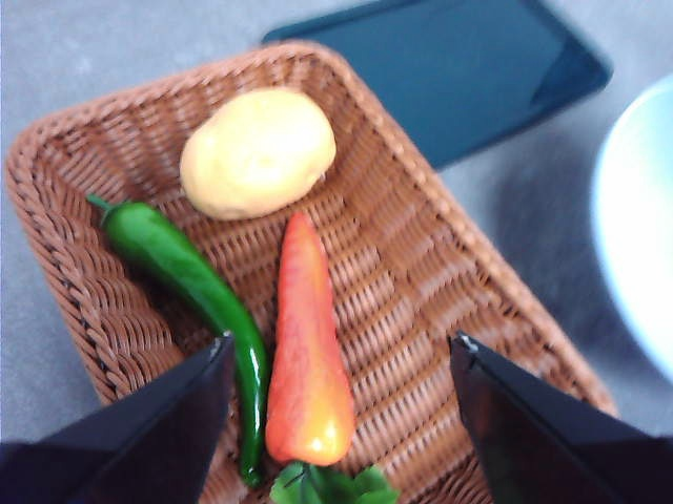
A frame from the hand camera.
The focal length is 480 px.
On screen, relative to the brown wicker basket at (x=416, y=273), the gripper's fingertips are lower.
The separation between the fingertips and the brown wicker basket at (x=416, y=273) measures 15.6 cm.
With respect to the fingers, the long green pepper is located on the left.
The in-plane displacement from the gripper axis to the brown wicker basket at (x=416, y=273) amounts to 4.3 cm right and 3.9 cm down.
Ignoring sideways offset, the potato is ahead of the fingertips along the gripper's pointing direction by 14.3 cm.
